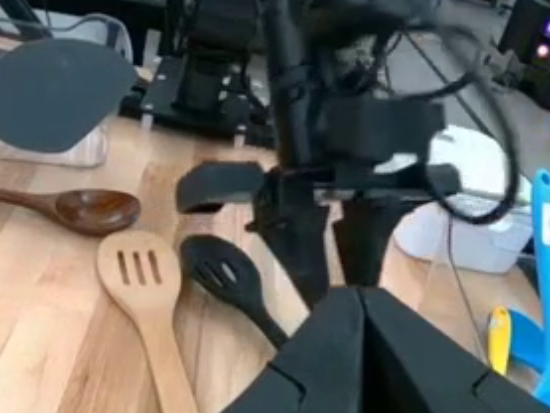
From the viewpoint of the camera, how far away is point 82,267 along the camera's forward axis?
1.626 feet

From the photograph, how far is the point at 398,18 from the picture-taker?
33.1cm

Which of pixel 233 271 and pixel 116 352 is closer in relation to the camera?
pixel 116 352

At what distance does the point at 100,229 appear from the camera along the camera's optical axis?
1.733ft

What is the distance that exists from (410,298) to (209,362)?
0.210 meters

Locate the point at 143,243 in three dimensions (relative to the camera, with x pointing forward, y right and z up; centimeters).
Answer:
(53.2, -10.6, -3.0)

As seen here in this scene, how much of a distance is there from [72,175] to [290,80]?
29.8 centimetres

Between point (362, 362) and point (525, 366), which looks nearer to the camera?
point (362, 362)

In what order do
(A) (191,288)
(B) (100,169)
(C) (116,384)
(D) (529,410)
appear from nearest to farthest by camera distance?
(D) (529,410) → (C) (116,384) → (A) (191,288) → (B) (100,169)

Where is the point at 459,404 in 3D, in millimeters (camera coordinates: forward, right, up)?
(64, 19, -20)

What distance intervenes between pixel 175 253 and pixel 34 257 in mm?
110

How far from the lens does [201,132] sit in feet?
2.476

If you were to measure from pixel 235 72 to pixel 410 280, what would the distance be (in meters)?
0.330

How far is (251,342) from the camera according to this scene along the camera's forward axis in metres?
0.469

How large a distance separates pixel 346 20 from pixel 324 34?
0.023m

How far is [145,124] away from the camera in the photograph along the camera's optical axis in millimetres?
740

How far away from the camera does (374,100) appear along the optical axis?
13.51 inches

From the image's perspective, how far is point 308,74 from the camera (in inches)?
15.03

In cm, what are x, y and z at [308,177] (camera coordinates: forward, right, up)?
(37.5, 2.0, 1.7)

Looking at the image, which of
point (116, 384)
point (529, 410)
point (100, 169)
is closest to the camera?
point (529, 410)

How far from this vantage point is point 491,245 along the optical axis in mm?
624

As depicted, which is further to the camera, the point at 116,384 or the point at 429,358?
the point at 116,384

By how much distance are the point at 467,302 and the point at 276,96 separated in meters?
0.302
